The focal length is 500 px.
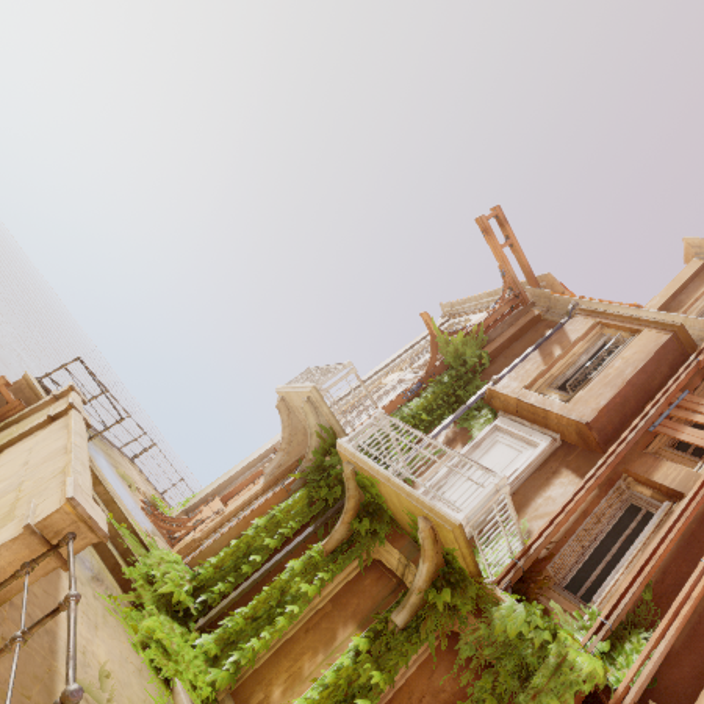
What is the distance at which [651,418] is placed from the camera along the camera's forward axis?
32.0 ft

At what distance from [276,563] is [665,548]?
7215mm

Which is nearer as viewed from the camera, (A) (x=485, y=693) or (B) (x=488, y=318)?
(A) (x=485, y=693)

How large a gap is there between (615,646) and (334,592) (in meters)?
5.02

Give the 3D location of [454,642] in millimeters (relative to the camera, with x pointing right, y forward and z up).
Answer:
(1701, 7916, -4709)

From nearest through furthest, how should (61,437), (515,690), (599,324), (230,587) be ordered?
(515,690)
(61,437)
(230,587)
(599,324)

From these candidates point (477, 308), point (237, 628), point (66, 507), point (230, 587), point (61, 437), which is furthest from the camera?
point (477, 308)

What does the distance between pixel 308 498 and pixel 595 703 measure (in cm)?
677

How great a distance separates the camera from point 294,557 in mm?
10809

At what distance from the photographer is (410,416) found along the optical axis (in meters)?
12.8

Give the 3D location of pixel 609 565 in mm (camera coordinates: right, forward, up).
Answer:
(4586, 8341, -3795)

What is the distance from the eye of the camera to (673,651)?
6.54 meters

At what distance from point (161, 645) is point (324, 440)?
17.4 ft

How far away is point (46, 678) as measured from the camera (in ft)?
16.9

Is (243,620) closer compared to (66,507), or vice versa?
(66,507)

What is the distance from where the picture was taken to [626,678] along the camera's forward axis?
246 inches

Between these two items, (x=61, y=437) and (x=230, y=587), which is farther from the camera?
(x=230, y=587)

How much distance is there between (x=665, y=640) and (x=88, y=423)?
9.82 metres

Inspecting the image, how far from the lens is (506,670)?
267 inches

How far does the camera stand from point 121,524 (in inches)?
415

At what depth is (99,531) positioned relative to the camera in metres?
4.84

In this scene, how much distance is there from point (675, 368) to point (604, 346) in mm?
1869

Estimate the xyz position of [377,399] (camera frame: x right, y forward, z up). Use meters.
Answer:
(0.91, 15.63, -1.52)
